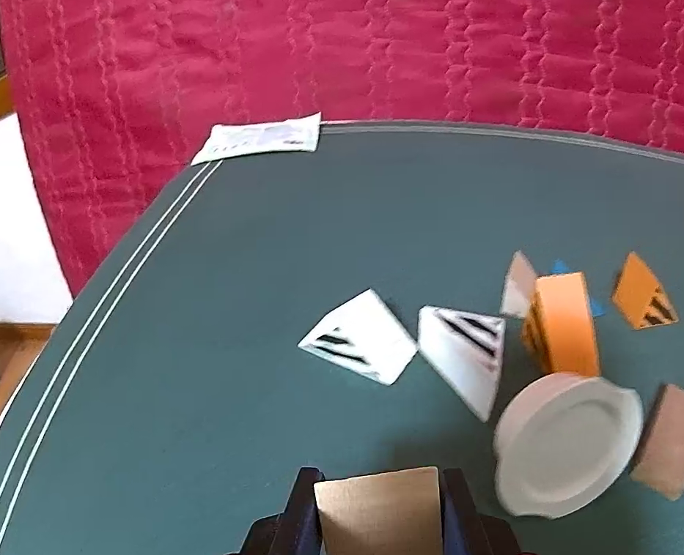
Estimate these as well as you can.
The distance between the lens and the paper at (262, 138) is 21 inches.
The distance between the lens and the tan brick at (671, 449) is 6 inches.
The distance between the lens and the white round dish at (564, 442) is 6 inches.
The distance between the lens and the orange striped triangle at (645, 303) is 9 inches.
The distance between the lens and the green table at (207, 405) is 9 inches.
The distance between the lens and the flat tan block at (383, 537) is 4 inches.
